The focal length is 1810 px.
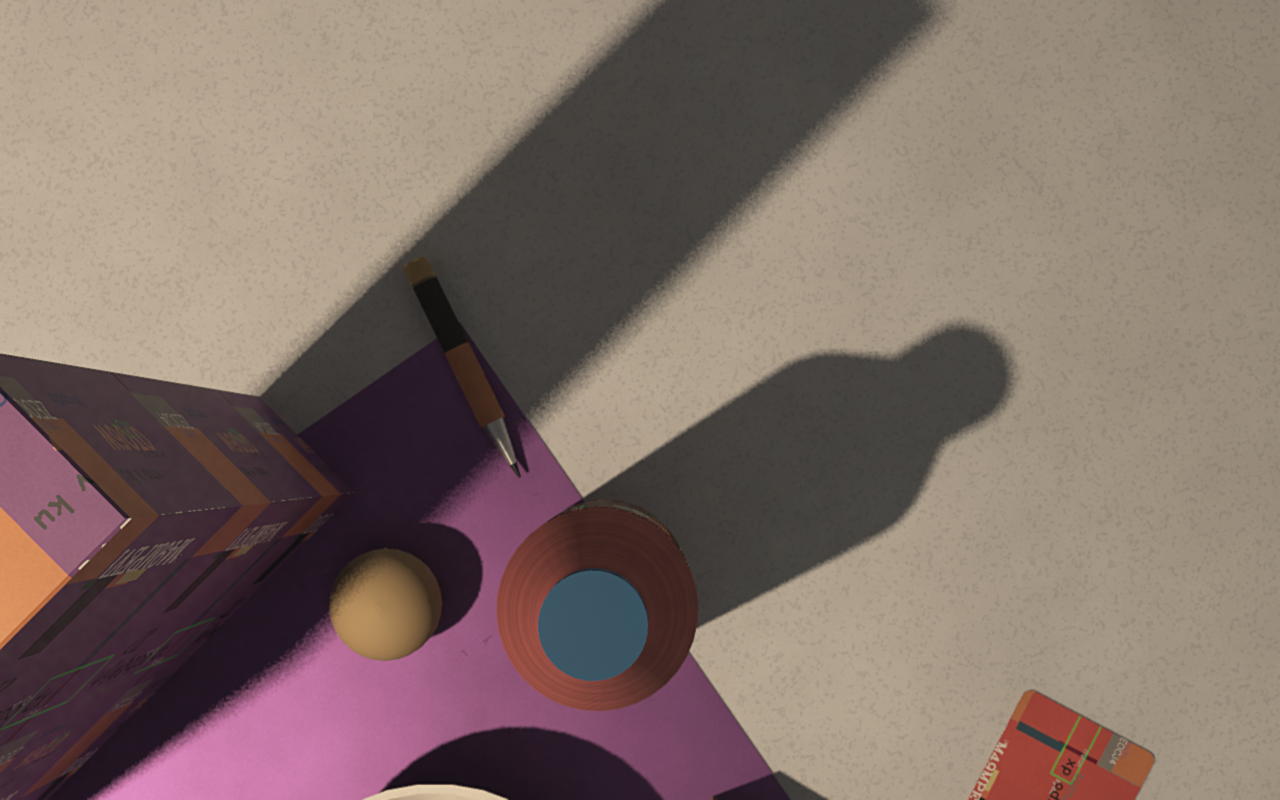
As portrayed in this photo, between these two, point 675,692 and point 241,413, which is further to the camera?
point 675,692

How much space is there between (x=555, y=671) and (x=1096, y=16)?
0.33 meters

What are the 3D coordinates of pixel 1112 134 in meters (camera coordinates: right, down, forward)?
(0.176, -0.099, 0.674)

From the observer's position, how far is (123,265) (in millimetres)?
673

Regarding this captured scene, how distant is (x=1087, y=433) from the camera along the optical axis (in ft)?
2.20

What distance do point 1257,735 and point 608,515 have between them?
0.924 feet

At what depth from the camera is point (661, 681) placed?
542 mm

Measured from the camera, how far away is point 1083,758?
666 mm

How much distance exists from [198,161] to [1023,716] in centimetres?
36.8

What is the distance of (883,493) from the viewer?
2.198 feet

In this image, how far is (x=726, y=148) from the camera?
67.4 cm

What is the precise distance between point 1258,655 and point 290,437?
36.3 cm

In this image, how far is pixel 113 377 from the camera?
47.9cm

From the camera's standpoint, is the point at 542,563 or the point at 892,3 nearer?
the point at 542,563

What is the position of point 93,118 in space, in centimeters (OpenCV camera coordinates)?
(-20.4, -10.5, 67.4)

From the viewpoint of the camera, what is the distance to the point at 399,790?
0.62 meters

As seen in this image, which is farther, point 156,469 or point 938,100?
point 938,100
